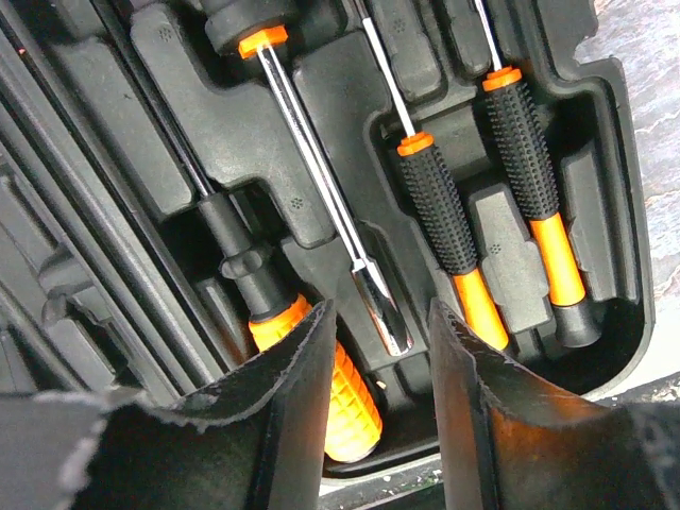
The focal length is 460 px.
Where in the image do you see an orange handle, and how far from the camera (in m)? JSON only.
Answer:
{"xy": [353, 398], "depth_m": 0.164}

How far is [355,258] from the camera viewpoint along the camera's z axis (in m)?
0.148

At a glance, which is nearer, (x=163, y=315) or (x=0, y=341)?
(x=163, y=315)

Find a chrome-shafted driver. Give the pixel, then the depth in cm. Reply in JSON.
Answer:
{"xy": [326, 186], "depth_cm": 14.0}

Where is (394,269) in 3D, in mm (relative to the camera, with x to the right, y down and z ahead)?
(18, 5, 151)

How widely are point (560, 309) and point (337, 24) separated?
0.116 metres

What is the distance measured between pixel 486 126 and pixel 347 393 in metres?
0.103

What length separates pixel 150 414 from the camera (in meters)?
0.041

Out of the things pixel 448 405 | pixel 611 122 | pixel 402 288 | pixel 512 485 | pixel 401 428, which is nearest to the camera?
pixel 512 485

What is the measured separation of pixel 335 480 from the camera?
174mm

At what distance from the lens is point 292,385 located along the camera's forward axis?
8.5cm

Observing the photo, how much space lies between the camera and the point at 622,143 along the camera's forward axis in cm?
12.4

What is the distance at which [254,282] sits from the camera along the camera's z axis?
0.153m

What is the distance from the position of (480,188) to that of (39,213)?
0.153 metres

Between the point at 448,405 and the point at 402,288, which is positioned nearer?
the point at 448,405

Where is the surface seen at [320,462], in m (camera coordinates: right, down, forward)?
(-0.005, 0.051, 0.114)

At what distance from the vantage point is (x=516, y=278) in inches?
5.84

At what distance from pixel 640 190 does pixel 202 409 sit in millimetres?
130

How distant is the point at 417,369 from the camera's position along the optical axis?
180mm
